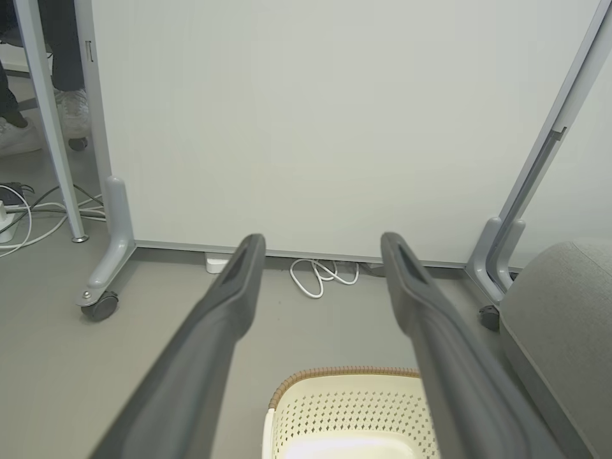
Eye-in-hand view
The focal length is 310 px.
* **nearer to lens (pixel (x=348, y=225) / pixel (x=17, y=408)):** Pixel (x=17, y=408)
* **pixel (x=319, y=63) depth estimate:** 59 centimeters
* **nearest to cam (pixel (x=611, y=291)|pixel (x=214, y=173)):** Pixel (x=611, y=291)
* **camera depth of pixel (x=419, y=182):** 74 centimeters
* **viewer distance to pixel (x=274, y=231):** 80 centimeters
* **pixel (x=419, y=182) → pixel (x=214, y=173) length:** 48 centimeters
